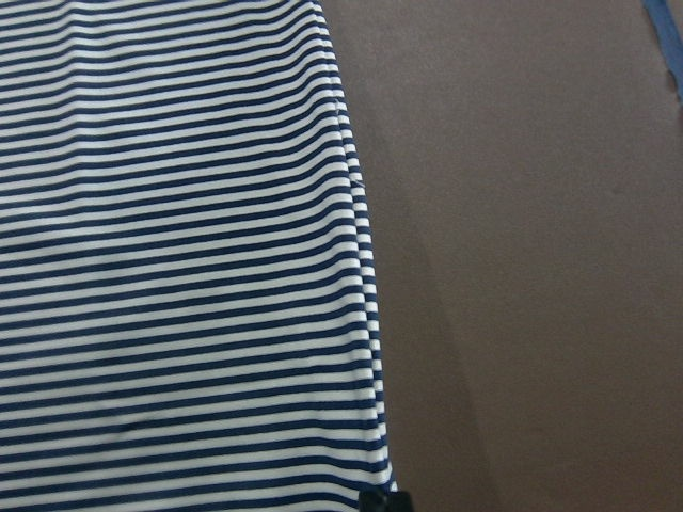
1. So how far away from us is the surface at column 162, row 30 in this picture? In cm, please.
Around 22.4 cm.
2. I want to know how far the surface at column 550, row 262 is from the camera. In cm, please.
Roughly 19.3 cm from the viewpoint.
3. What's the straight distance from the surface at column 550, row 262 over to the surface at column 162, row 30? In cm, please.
They're about 19.6 cm apart.
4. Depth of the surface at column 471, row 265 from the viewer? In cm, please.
I'd say 19.4 cm.
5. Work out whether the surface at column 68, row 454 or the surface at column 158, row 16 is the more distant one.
The more distant is the surface at column 158, row 16.
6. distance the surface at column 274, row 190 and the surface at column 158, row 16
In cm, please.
~10.2 cm
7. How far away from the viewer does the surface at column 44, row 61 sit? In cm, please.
Roughly 22.2 cm.
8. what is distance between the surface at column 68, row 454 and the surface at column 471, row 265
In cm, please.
It's about 16.7 cm.
